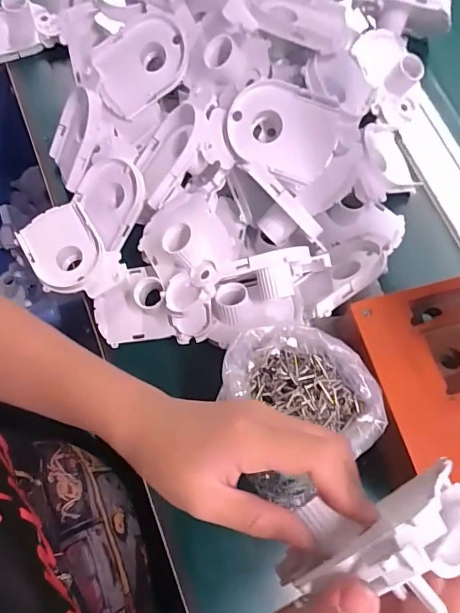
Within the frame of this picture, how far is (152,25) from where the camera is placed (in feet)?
1.425

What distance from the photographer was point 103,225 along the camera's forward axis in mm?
416

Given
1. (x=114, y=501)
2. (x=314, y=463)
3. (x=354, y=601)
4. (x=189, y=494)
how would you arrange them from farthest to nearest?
(x=114, y=501)
(x=189, y=494)
(x=314, y=463)
(x=354, y=601)

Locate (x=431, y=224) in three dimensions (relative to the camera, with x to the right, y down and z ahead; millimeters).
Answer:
(200, -78, 516)

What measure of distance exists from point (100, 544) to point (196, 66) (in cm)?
41.2

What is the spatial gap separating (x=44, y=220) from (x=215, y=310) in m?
0.175

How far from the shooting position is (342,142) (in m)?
0.404

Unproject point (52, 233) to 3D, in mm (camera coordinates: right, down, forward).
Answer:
(-163, -62, 408)

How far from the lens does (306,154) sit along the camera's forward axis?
0.398 m

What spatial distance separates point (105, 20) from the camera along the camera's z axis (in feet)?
1.472

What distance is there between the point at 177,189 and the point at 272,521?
0.928 feet

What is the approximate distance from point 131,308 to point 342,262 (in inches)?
7.32

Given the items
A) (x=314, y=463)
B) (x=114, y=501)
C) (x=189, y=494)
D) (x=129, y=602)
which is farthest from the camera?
(x=114, y=501)

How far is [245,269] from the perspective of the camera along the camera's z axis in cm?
36.6

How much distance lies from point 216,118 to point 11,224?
584 mm

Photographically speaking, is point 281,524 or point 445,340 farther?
point 445,340

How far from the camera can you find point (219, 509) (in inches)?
8.18

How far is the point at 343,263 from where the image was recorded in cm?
41.5

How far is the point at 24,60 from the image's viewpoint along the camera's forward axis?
0.514 meters

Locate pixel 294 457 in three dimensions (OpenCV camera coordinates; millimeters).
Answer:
(26, 67, 196)

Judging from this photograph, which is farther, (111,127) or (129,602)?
(111,127)

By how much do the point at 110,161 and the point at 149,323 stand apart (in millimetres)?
152

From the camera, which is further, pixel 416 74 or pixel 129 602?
pixel 416 74
